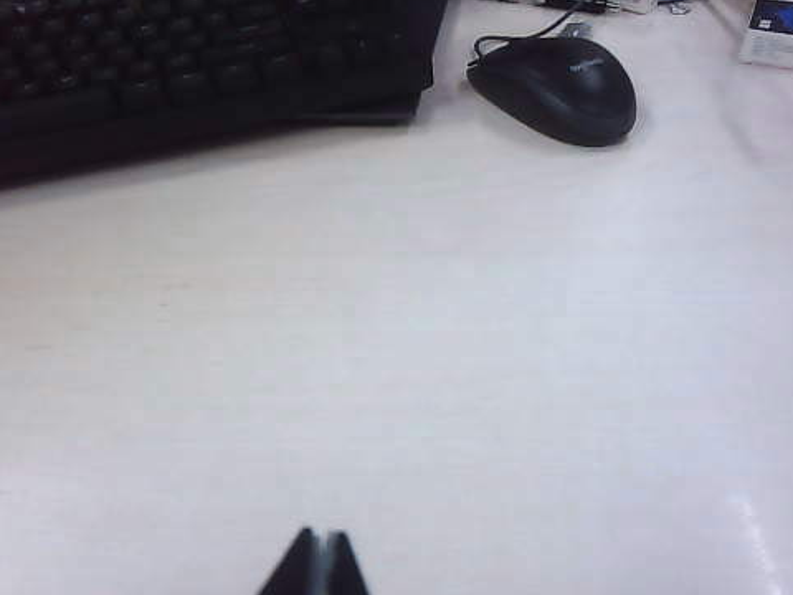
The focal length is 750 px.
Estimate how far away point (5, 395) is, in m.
0.277
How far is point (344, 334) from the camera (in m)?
0.294
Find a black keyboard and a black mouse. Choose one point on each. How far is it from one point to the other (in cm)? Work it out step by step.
Black keyboard: pixel (53, 85), depth ≈ 38.8 cm
Black mouse: pixel (567, 88), depth ≈ 39.0 cm
Difference in the image plane ≈ 26.5 cm
Depth difference = 39.0 − 38.8 = 0.2 cm
Distance = √(difference in the image plane² + depth difference²) = √(26.5² + 0.2²) = 26.5 cm
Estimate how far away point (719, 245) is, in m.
0.326
